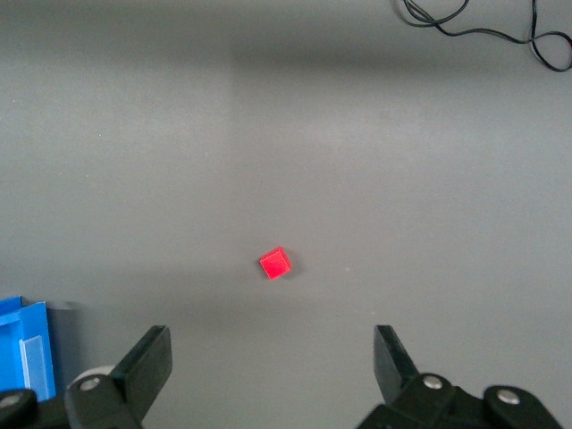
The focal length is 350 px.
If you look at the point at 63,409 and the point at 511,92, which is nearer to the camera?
the point at 63,409

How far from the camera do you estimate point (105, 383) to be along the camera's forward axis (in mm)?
108

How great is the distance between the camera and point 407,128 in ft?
1.79

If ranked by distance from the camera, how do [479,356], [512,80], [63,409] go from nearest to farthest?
[63,409] < [512,80] < [479,356]

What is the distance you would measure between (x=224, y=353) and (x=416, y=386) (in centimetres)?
54.1

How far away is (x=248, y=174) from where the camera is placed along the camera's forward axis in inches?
21.95

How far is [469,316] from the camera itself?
0.57 m

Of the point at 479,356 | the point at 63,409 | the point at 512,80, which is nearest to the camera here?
the point at 63,409

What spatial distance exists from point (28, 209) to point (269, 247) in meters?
0.41

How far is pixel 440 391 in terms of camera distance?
100 mm

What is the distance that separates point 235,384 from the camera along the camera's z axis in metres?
0.60

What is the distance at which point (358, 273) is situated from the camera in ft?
1.88

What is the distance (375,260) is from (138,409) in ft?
1.61

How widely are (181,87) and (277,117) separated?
0.16 m

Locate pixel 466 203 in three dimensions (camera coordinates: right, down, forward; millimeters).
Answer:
(288, -20, 555)

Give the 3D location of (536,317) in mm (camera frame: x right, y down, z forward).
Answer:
(416, 170, 573)

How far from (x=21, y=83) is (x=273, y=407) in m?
0.68

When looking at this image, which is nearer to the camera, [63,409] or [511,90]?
[63,409]

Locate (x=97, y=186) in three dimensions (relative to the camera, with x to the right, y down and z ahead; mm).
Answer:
(-313, -49, 565)

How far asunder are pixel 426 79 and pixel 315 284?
37.1 cm

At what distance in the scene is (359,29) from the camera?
1.740ft

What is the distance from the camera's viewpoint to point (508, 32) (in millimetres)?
524
